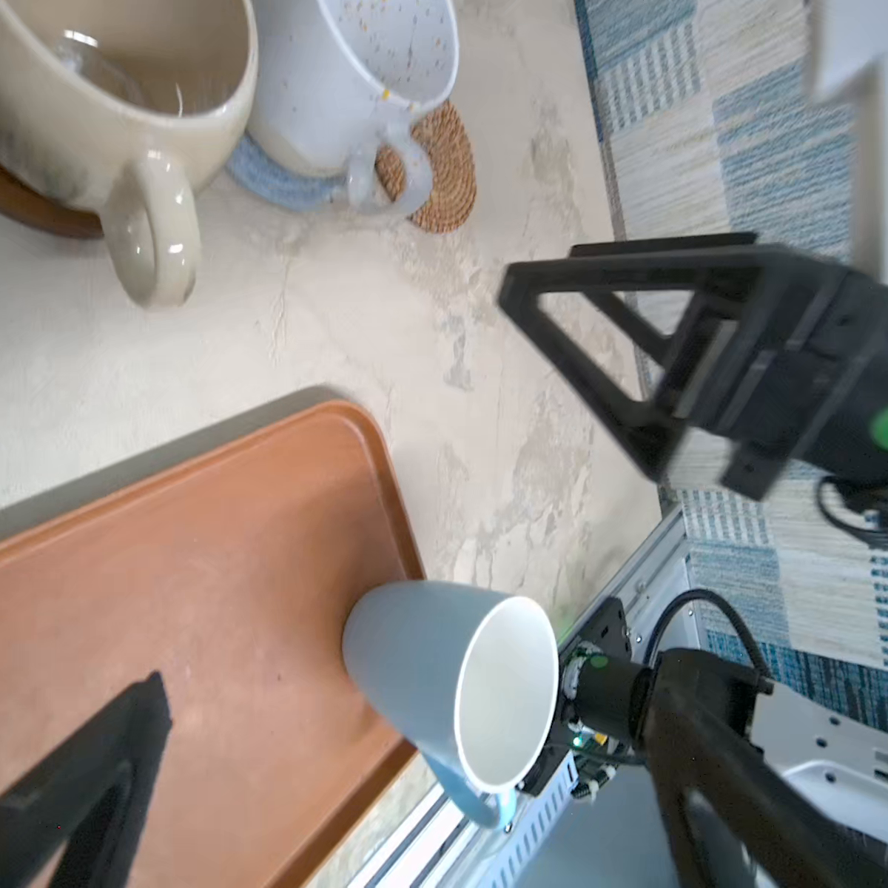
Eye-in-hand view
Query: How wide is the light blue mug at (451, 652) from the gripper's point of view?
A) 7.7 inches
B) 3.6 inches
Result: B) 3.6 inches
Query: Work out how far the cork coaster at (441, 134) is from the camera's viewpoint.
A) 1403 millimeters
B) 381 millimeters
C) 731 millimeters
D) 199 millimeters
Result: B) 381 millimeters
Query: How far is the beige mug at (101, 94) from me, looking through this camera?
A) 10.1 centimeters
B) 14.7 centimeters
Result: B) 14.7 centimeters
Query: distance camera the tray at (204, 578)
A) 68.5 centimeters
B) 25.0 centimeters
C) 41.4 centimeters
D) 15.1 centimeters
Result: B) 25.0 centimeters
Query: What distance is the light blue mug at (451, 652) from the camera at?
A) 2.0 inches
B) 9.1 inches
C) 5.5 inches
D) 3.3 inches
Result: B) 9.1 inches
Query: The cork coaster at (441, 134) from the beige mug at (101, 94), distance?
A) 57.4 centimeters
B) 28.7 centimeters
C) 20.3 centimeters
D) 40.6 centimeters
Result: B) 28.7 centimeters
